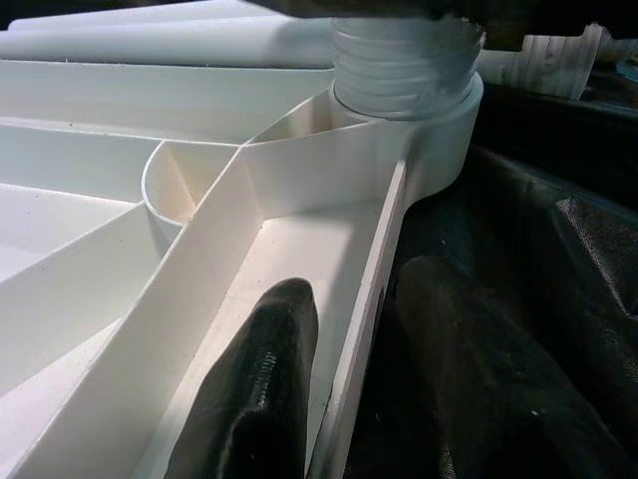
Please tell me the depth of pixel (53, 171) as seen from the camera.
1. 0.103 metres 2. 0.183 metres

2

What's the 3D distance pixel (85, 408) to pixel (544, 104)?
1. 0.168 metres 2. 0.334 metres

1

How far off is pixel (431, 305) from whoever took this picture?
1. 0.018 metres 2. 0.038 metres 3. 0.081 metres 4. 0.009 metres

3

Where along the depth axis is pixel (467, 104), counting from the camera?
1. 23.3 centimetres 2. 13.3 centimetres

2

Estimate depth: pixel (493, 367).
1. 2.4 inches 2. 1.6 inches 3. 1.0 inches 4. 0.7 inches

1

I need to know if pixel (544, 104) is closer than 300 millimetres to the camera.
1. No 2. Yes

2

